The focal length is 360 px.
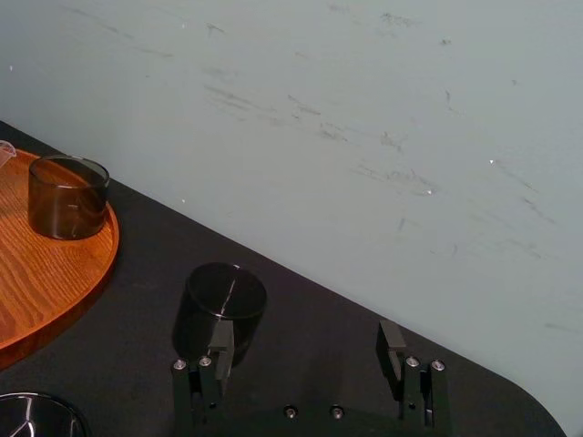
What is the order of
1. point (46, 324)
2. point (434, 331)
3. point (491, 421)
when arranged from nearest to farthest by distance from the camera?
point (46, 324) → point (491, 421) → point (434, 331)

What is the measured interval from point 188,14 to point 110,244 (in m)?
0.26

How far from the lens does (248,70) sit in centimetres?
38.6

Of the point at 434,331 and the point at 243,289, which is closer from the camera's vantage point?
the point at 243,289

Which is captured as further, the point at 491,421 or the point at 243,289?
the point at 491,421

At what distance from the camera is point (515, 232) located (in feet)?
1.18

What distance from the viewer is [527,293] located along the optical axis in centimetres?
37.6

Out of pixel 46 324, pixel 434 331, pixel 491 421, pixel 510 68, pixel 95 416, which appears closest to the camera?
pixel 95 416

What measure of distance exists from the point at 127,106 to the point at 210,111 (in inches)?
4.63

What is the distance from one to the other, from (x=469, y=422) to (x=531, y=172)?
24.2cm

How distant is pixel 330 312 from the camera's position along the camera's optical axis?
39.8 cm

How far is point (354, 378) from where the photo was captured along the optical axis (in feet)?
1.07

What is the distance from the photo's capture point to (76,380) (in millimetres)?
237

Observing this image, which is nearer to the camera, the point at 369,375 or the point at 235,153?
the point at 369,375

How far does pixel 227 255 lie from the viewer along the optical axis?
1.387 feet

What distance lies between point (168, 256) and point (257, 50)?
238mm

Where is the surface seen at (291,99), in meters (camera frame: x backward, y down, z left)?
(-0.382, -0.133, 0.003)

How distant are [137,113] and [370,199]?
30.6cm

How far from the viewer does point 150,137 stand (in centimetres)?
45.2

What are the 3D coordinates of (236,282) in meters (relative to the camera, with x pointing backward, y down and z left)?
(-0.321, 0.052, 0.051)

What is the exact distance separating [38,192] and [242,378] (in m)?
0.24

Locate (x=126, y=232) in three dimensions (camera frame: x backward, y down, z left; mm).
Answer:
(-393, 9, 184)

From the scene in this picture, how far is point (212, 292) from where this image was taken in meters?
0.32
